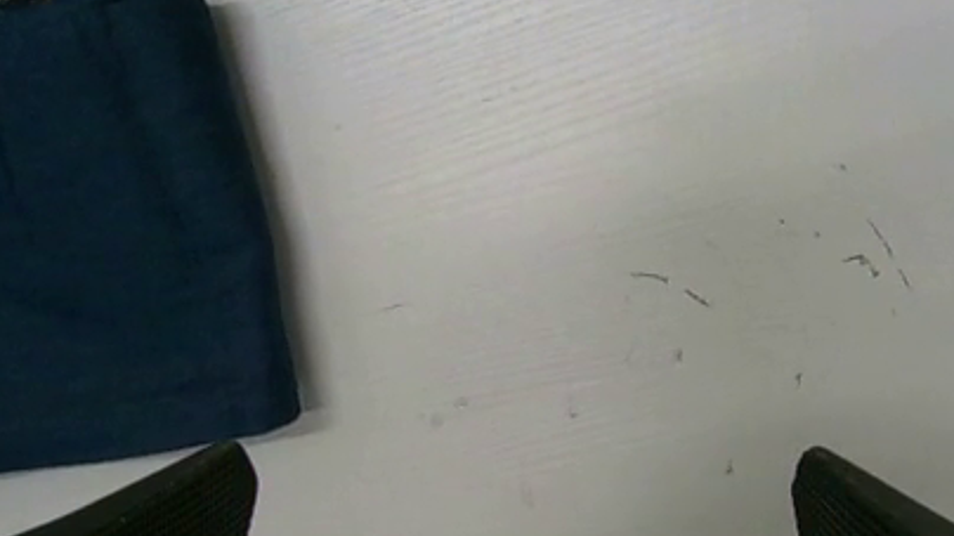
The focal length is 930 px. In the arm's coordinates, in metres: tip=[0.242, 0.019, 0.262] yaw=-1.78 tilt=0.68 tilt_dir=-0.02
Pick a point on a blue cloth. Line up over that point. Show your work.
Blue cloth: pixel (41, 284)
Spot straight below the gripper: (638, 267)
Offset right in the picture ≈ -0.263 m
Offset up in the picture ≈ -0.010 m
Picture right, in the arm's axes = (cos(yaw), sin(yaw)) = (cos(-1.78), sin(-1.78)) = (-0.208, -0.978)
Picture up, in the arm's axes = (-sin(yaw), cos(yaw)) = (0.978, -0.208)
Move = offset right × picture right + offset up × picture up = -0.263 × (-0.208, -0.978) + (-0.010) × (0.978, -0.208) = (0.045, 0.259) m
Goal = tip + move = (0.242, 0.019) + (0.045, 0.259) = (0.287, 0.278) m
Length of the move = √(0.045² + 0.259²) = 0.263 m
Lined up before the move (within 0.02 m)? 0.263 ≥ 0.02, so no
